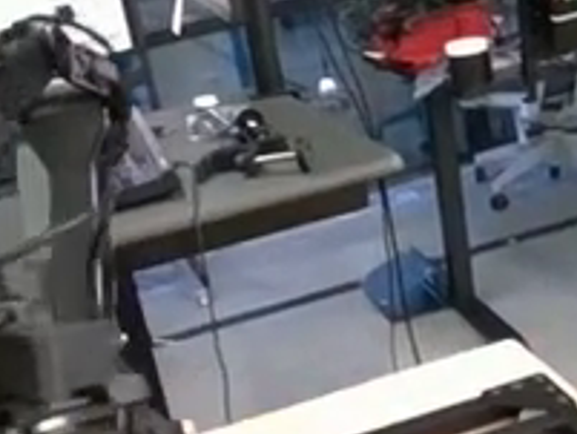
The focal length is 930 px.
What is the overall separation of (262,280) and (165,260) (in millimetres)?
2369

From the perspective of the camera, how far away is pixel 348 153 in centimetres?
116.9

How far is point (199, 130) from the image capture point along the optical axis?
1348 millimetres

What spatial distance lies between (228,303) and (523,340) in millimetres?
1079

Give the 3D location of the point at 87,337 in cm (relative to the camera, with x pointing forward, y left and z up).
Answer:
(50.6, 11.1, -6.7)

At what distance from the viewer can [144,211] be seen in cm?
110.7

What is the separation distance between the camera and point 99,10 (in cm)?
319.9

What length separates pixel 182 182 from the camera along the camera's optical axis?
3.768 feet

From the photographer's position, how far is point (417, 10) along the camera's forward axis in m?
2.862

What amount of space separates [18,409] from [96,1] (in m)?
2.872

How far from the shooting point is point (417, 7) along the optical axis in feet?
9.393

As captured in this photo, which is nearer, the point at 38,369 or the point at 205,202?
the point at 38,369

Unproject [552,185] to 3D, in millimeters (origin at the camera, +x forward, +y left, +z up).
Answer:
(3702, -1030, 116)

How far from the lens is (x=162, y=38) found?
3525 millimetres

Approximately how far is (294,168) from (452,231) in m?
1.813

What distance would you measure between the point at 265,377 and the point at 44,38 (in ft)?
7.433

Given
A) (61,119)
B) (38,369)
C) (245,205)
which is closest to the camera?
(38,369)

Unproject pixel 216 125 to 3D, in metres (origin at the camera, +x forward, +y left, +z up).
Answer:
(1.361, 0.105, 0.129)

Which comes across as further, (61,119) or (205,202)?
(205,202)

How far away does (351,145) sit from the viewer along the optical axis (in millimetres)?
1202

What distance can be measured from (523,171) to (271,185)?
107.34 inches

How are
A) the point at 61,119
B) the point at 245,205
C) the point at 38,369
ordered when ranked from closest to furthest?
the point at 38,369
the point at 61,119
the point at 245,205

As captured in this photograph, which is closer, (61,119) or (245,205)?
(61,119)
